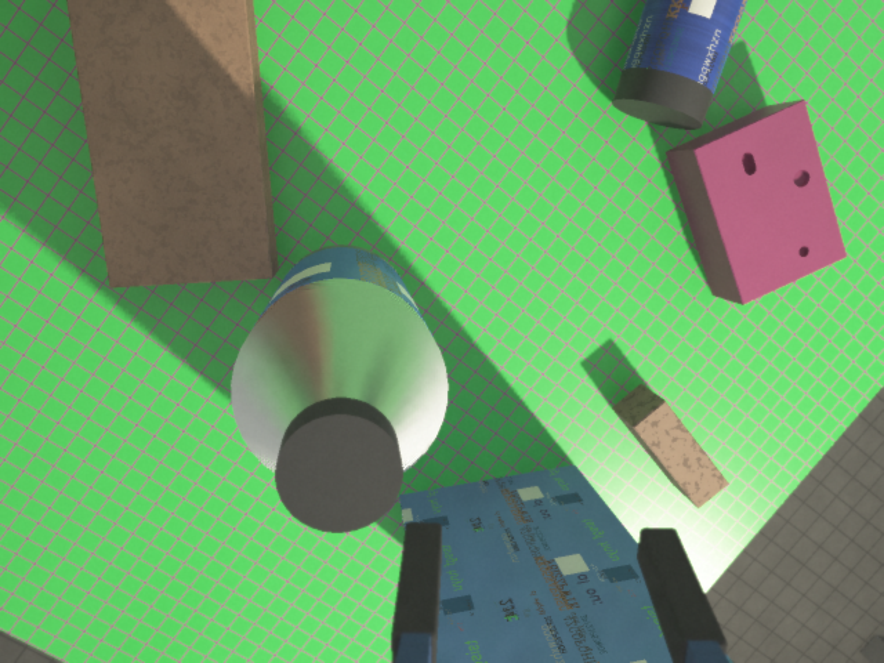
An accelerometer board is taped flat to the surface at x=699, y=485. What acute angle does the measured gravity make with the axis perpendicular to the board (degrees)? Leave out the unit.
0
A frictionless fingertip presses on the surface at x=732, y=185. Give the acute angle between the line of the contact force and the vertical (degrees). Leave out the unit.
0
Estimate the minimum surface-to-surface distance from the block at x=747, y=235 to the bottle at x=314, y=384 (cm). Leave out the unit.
16
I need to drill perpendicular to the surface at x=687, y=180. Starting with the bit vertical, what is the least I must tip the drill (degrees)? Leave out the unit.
90
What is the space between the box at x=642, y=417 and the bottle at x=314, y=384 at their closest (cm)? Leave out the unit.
13
